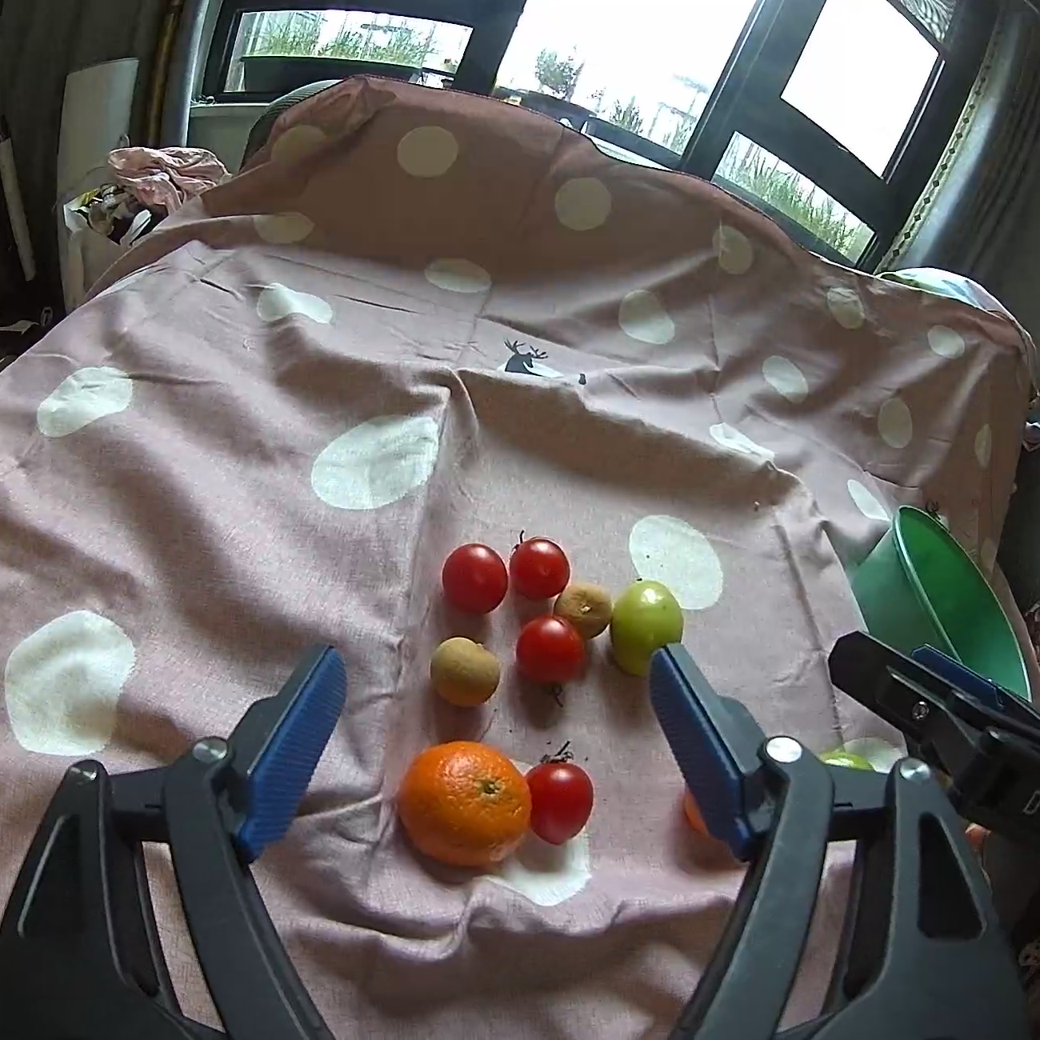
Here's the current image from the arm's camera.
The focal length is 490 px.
> To reach the green bowl seen at x=918, y=590, which way would the orange seen at x=461, y=799 need to slide across the image, right or left?
Right.
> If the robot picked up the green bowl seen at x=918, y=590, would it need to carry it left or right to reach the cloth seen at x=438, y=326?
Left.
> Is the yellow-green fruit seen at x=465, y=670 narrow enough to fit between the fingers when they open to 10 millimetres? (Y/N)
N.
> Relative to the yellow-green fruit seen at x=465, y=670, is the green bowl seen at x=918, y=590 on the left or the right in the image?
Right.
> Which way does the cloth seen at x=438, y=326 need to move relative to the camera to reach the green bowl seen at x=918, y=590, farther or closer?
Closer.
> To get to the green bowl seen at x=918, y=590, what vertical direction in the photo does the cloth seen at x=438, y=326 need to move in?
Down.
